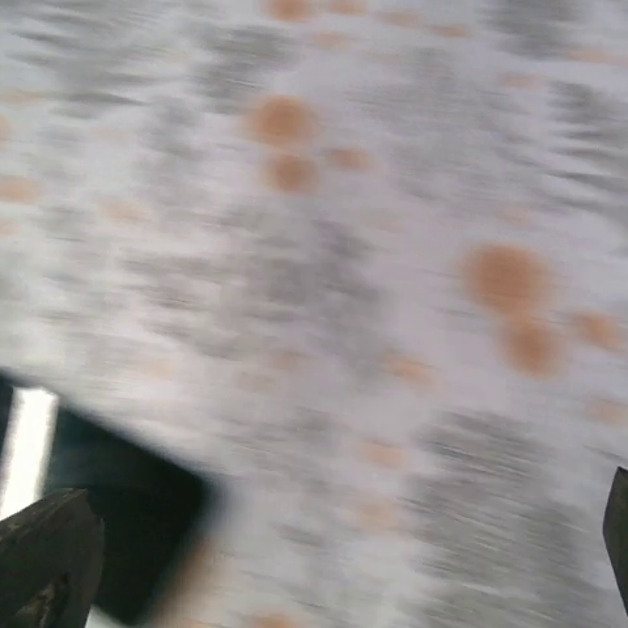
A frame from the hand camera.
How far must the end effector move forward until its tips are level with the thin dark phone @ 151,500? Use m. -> 0.123 metres
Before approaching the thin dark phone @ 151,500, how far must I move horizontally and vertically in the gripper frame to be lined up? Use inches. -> Left 3.9 inches and down 4.5 inches
